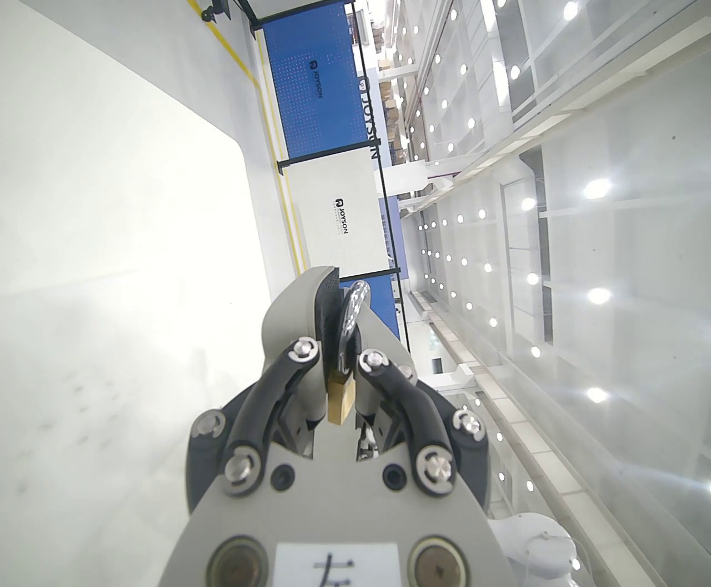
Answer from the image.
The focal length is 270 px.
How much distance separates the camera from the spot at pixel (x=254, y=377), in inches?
20.3 inches
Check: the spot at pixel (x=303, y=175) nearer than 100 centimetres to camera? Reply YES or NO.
NO
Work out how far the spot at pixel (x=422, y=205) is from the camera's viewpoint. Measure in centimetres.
724.2 centimetres
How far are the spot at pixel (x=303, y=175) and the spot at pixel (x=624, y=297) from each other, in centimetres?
420.0 centimetres
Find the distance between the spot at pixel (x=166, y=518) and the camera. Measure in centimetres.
27.3 centimetres
